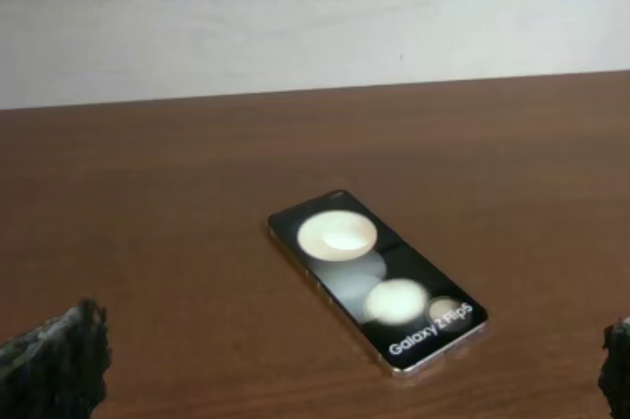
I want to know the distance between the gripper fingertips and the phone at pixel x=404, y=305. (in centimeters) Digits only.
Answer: 23.7
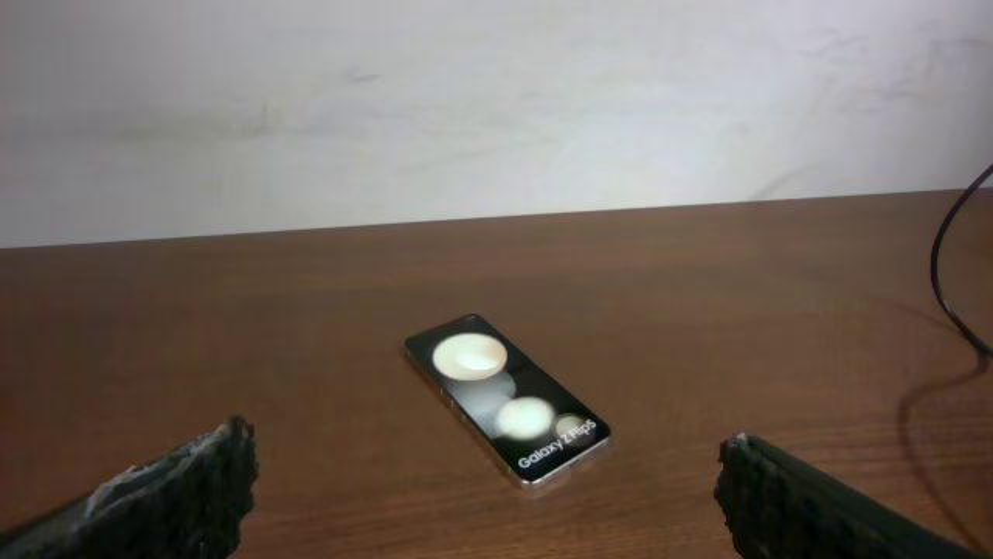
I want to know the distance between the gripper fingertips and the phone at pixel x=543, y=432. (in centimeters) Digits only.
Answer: 23.1
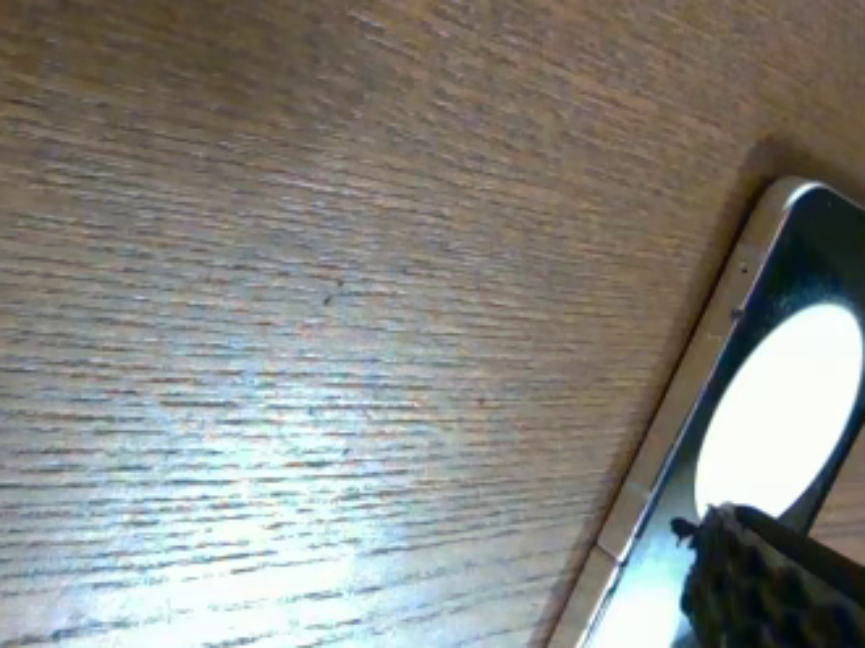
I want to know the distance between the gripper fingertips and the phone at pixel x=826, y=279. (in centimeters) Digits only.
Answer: 13.1
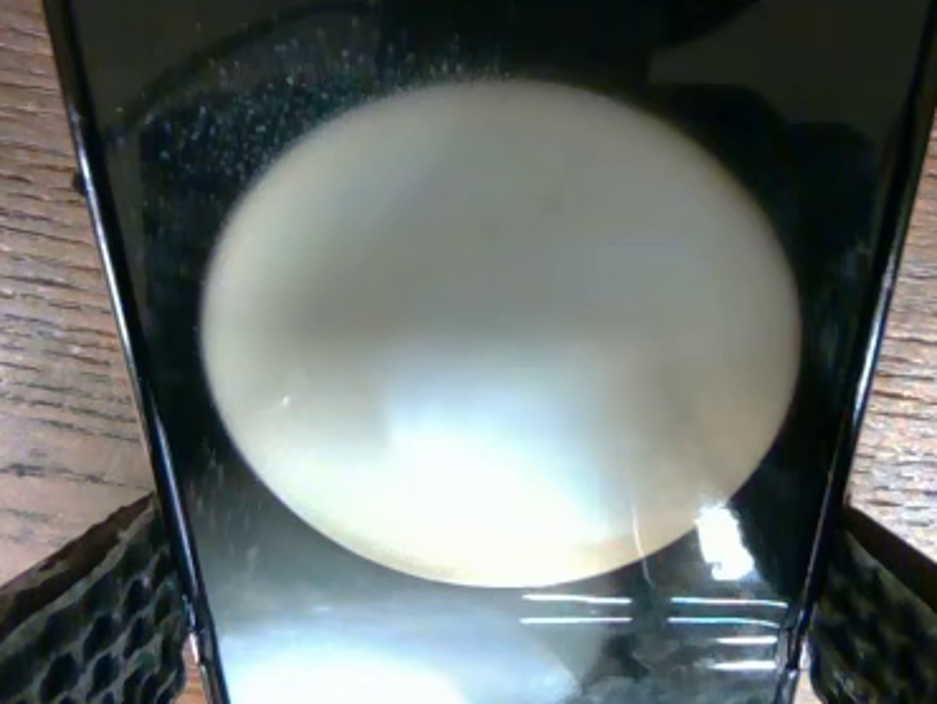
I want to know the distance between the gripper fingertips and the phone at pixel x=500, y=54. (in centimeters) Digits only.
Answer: 5.8
